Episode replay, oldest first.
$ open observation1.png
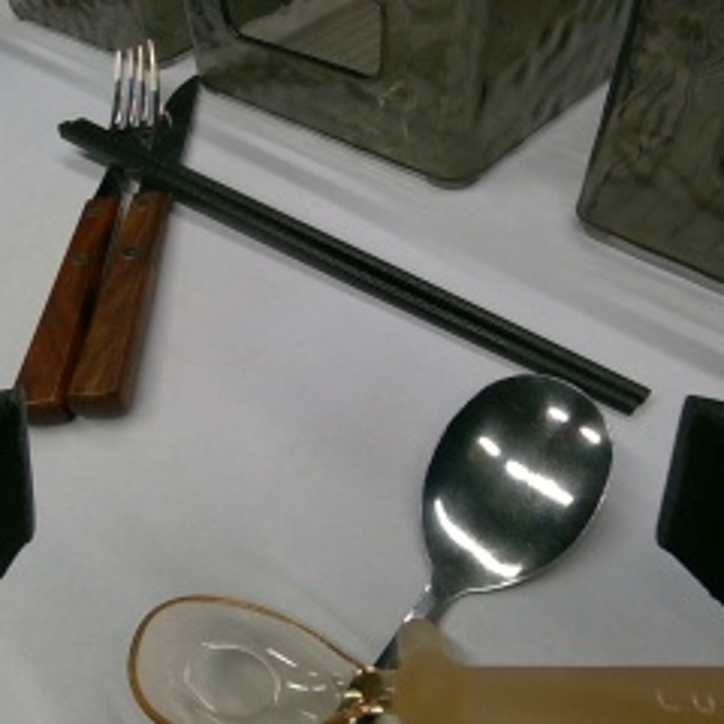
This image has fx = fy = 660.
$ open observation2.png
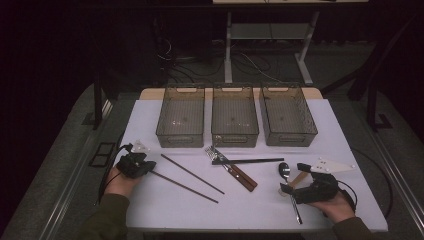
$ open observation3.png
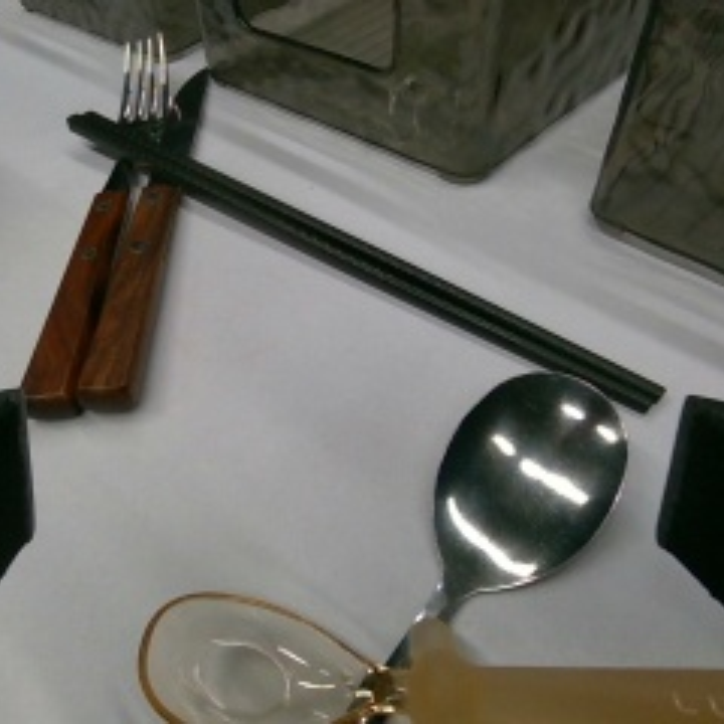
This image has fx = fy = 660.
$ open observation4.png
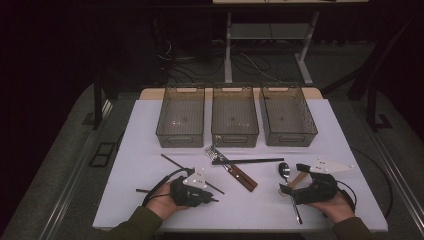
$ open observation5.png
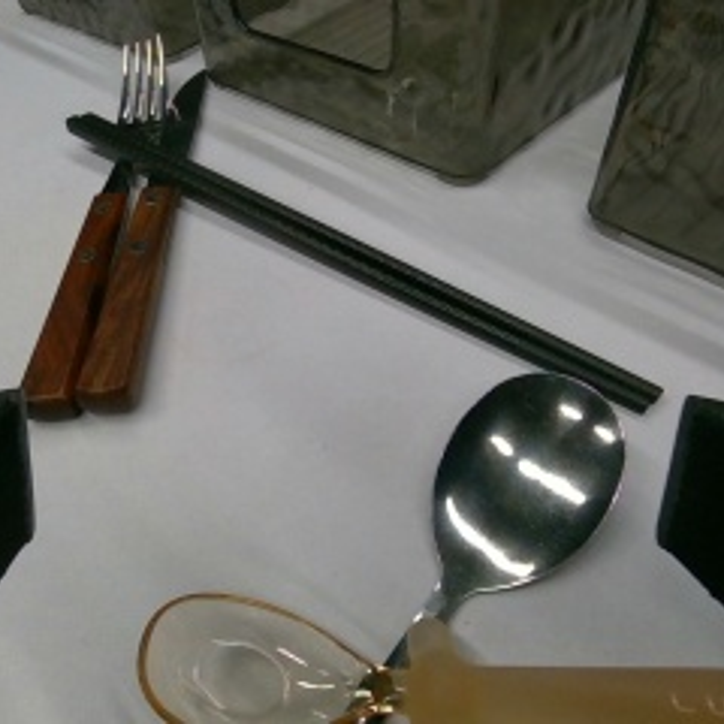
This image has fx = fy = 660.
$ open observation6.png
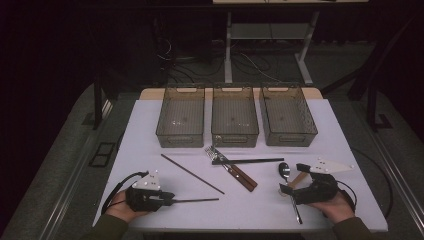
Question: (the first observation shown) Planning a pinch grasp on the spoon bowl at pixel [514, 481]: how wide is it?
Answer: 0.036 meters.

